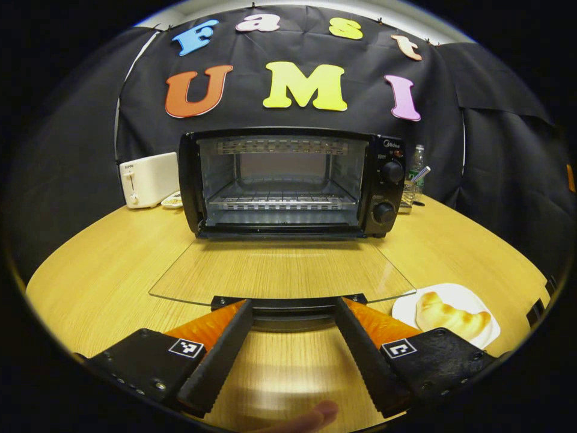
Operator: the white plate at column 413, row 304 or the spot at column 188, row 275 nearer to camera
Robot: The white plate at column 413, row 304
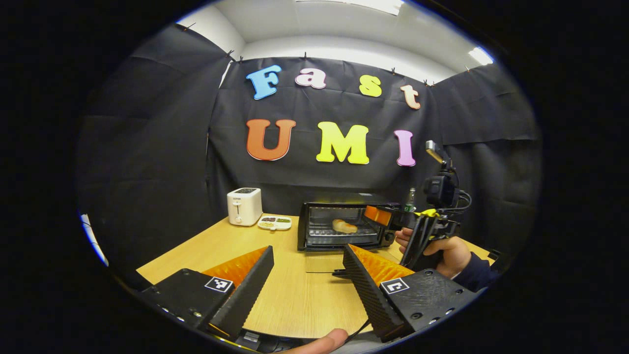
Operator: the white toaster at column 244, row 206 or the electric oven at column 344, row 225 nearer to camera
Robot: The electric oven
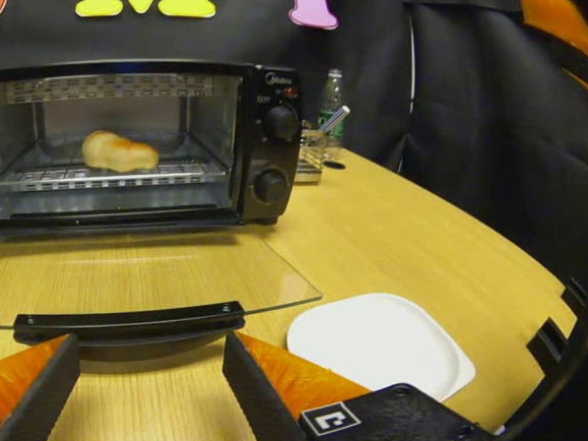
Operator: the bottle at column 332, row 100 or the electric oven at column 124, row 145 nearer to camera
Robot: The electric oven
